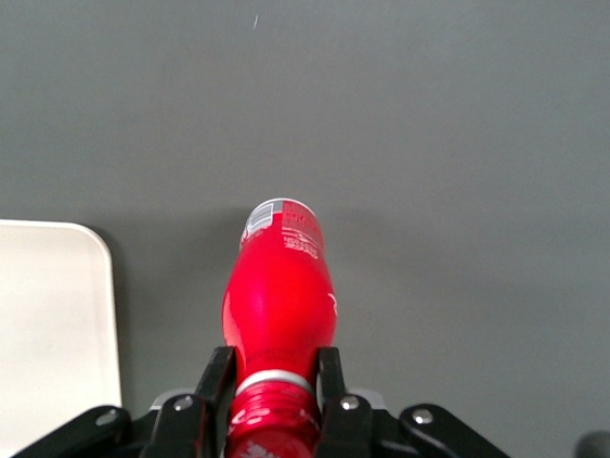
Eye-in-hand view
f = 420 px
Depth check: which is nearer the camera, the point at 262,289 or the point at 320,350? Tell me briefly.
The point at 320,350 is closest.
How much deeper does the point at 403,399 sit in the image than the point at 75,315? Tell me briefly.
Looks like 0.075m.
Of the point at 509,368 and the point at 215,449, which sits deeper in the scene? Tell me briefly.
I'd go with the point at 509,368.
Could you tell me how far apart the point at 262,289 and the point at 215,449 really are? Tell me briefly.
I'd say 0.063m.
